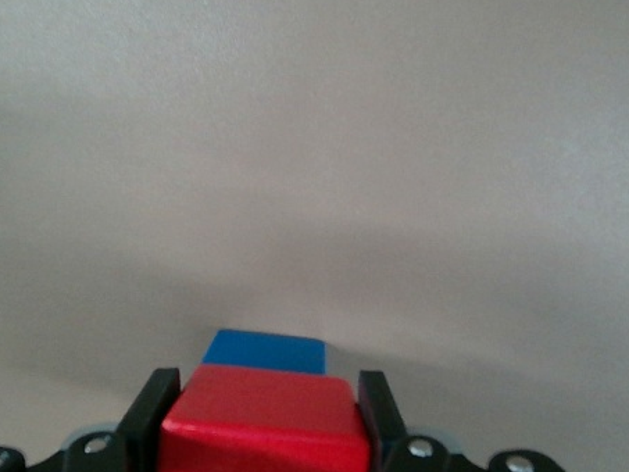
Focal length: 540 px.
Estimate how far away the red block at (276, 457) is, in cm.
12.7
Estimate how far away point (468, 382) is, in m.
0.24
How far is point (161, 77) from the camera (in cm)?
23.1
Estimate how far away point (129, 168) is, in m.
0.24
